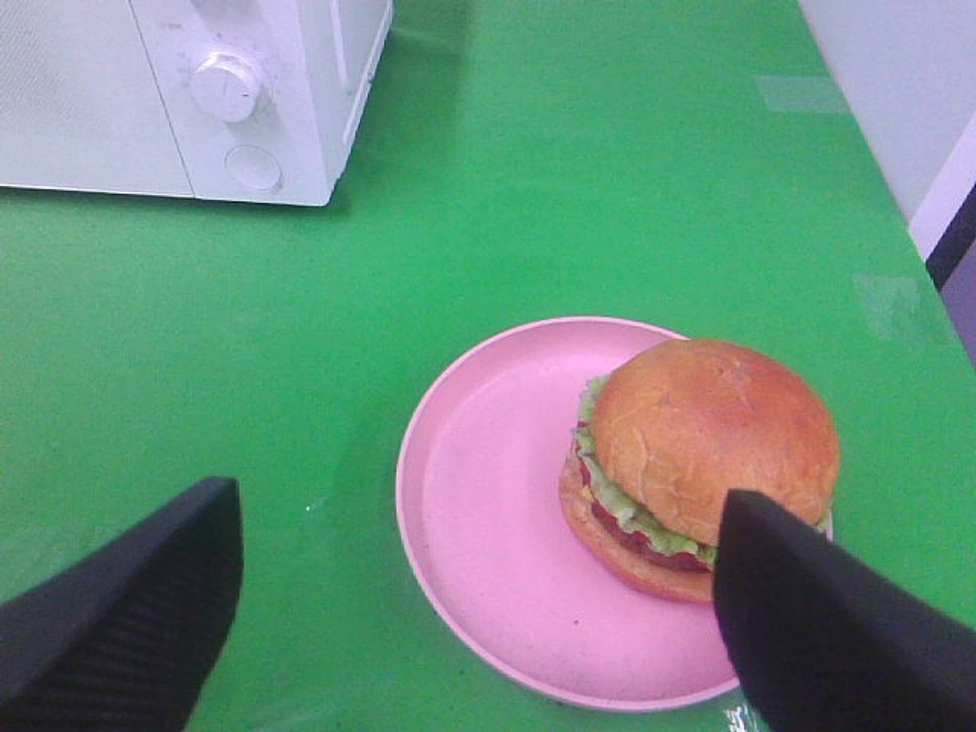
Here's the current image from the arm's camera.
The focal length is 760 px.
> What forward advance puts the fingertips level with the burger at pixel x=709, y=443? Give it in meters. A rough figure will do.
0.18
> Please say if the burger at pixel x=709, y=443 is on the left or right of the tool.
right
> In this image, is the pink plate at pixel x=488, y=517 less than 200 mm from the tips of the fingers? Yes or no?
no
